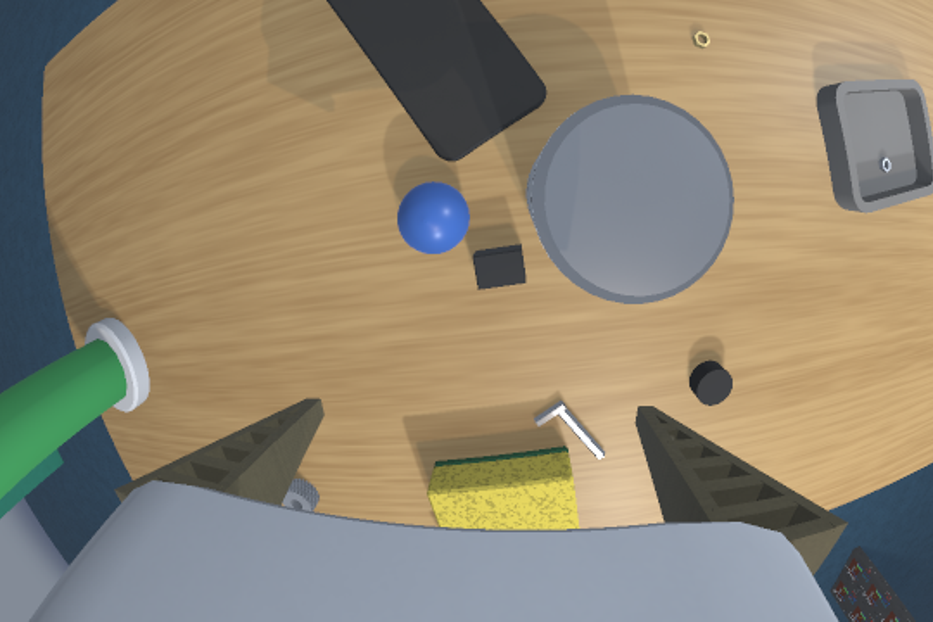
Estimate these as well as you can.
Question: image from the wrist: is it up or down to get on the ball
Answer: Up.

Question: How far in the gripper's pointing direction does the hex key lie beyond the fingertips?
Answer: About 0.150 meters.

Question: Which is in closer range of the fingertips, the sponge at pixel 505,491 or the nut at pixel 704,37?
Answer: The sponge.

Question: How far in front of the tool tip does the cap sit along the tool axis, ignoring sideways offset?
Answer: About 0.143 meters.

